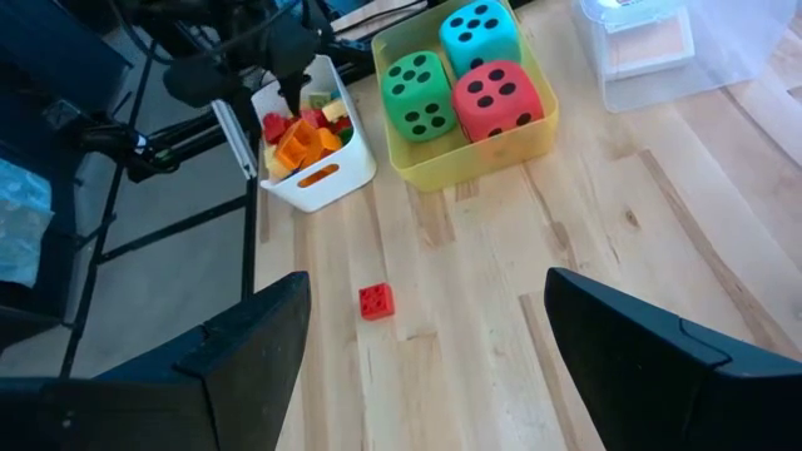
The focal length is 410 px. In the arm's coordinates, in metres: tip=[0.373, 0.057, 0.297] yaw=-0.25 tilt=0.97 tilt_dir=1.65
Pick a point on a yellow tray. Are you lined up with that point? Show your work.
Yellow tray: at (441, 162)
Going straight down, the gripper lands at: (563, 411)
Error right in the image ≈ -0.075 m
Error up in the image ≈ 0.251 m
Image right, in the arm's axes = (cos(yaw), sin(yaw)) = (cos(-0.25), sin(-0.25)) = (0.969, -0.247)
Image up, in the arm's axes = (-sin(yaw), cos(yaw)) = (0.247, 0.969)
Move = error right × image right + error up × image up = -0.075 × (0.969, -0.247) + 0.251 × (0.247, 0.969) = (-0.011, 0.262) m
Goal = tip + move = (0.373, 0.057) + (-0.011, 0.262) = (0.362, 0.319) m
Distance to move = √((-0.011)² + 0.262²) = 0.262 m
Lined up (within 0.02 m)? 0.262 ≥ 0.02, so no
